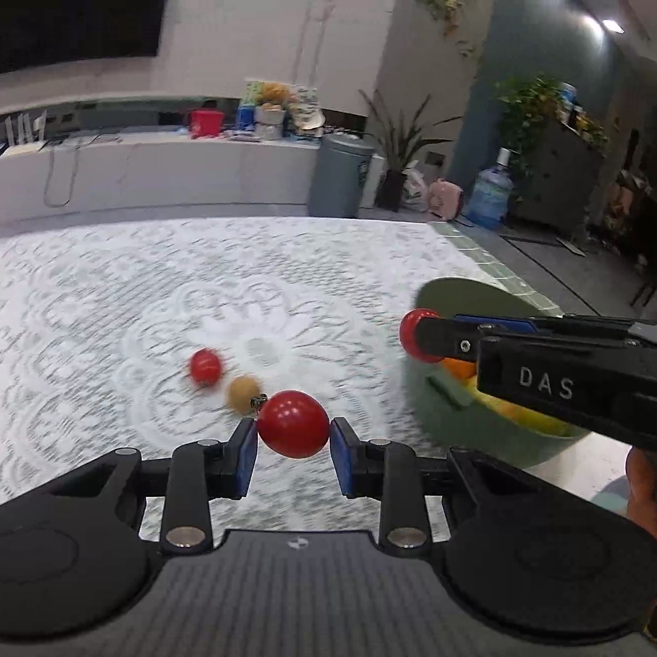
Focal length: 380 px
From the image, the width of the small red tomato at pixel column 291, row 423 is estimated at 3.0 cm.
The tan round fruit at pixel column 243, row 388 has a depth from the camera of 27.0 cm.
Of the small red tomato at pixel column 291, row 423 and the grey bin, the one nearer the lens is the small red tomato.
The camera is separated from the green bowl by 21.7 cm.
